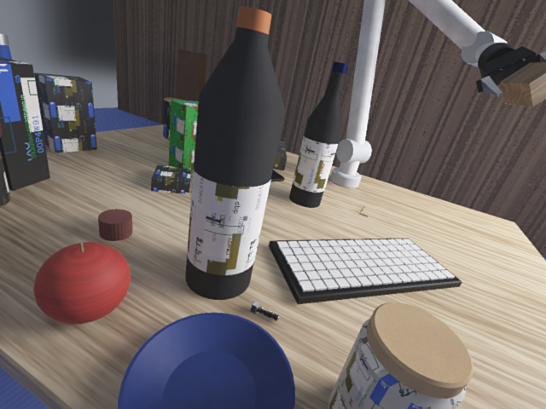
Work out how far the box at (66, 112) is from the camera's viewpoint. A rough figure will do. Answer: 25 in.
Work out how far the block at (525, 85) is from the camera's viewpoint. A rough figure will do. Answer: 18 in.
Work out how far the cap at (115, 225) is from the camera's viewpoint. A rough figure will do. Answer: 16 in.
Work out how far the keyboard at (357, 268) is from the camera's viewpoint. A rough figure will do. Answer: 17 in.
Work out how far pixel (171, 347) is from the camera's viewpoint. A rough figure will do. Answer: 11 in.
